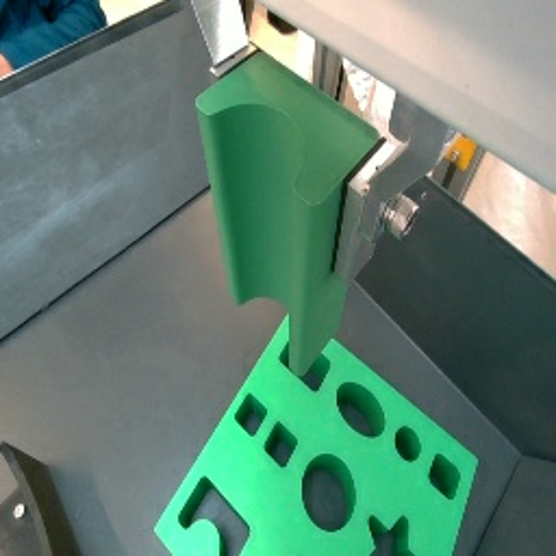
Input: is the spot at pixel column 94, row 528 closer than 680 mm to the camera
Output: Yes.
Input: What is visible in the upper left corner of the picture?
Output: Part of a person wearing dark blue or teal clothing is visible there.
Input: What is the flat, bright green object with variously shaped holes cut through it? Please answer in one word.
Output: Board
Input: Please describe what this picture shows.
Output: A robotic gripper's metal jaws hold a green piece with a curved hollow above a bright green board with variously shaped cutouts, inside a dark grey bin.
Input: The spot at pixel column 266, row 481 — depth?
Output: 327 mm.
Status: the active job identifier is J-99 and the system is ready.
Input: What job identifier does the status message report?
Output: The status message reports the job identifier J-99.
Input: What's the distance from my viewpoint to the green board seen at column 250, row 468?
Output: 332 mm.
